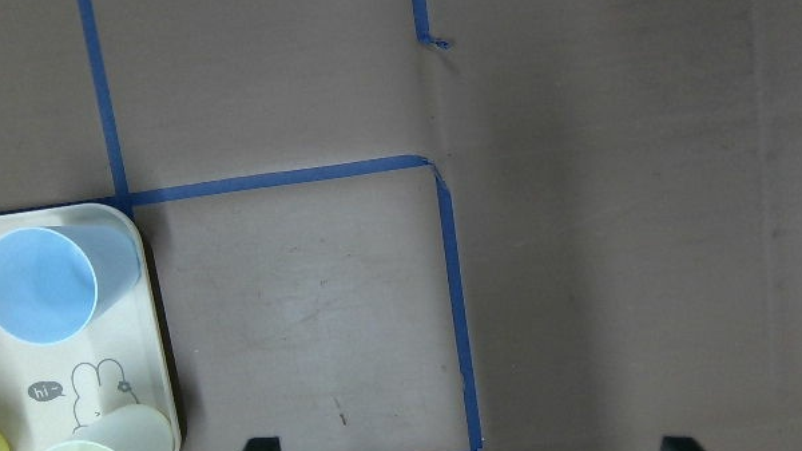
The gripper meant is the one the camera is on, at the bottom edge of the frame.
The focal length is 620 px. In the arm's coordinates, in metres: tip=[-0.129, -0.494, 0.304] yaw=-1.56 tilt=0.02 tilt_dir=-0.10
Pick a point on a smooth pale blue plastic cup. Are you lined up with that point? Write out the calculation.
Smooth pale blue plastic cup: pixel (60, 273)
Where the gripper would land: (447, 262)
Offset right in the image ≈ -0.287 m
Offset up in the image ≈ -0.001 m
Image right, in the arm's axes = (cos(yaw), sin(yaw)) = (cos(-1.56), sin(-1.56)) = (0.011, -1.000)
Image up, in the arm's axes = (-sin(yaw), cos(yaw)) = (1.000, 0.011)
Move = offset right × image right + offset up × image up = -0.287 × (0.011, -1.000) + (-0.001) × (1.000, 0.011) = (-0.004, 0.287) m
New position = tip + move = (-0.129, -0.494) + (-0.004, 0.287) = (-0.133, -0.207) m
Distance to move = √((-0.004)² + 0.287²) = 0.287 m
Lined up (within 0.02 m)? 0.287 ≥ 0.02, so no
